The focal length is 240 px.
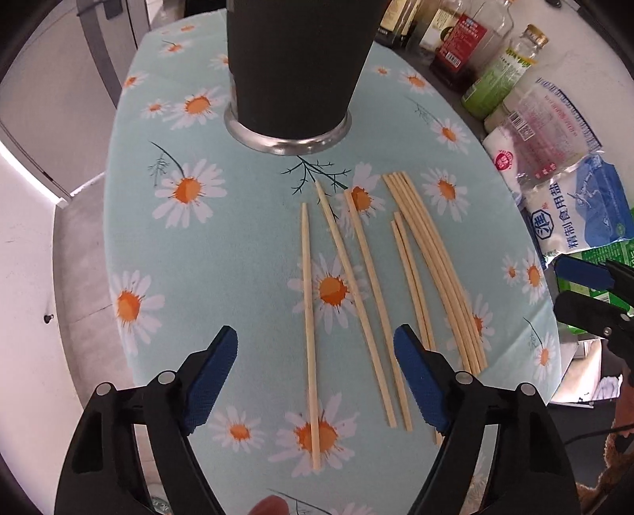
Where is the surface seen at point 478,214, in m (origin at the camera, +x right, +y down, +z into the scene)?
(0.168, -0.054, 0.213)

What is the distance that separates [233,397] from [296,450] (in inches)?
2.28

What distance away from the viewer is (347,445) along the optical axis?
13.9 cm

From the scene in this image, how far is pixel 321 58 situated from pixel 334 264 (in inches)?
5.48

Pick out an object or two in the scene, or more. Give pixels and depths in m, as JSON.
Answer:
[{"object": "table", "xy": [246, 246], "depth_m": 0.163}, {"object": "black cylindrical holder", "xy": [295, 67], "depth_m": 0.113}]

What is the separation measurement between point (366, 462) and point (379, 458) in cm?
1.1

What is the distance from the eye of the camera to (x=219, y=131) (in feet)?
0.598

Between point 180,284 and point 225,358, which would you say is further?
point 180,284

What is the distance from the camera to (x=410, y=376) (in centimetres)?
9.0

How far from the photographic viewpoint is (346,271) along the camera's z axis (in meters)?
0.170

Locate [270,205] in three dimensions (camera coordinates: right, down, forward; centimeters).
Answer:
(-3.5, -4.4, 17.3)

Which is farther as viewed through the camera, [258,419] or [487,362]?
[487,362]

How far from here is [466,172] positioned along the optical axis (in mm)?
226

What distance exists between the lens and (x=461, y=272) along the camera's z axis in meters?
0.190

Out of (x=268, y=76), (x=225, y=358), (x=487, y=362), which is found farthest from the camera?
(x=487, y=362)

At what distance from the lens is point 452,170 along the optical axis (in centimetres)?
22.1

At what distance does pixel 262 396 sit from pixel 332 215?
0.136 meters

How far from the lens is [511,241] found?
0.216 metres
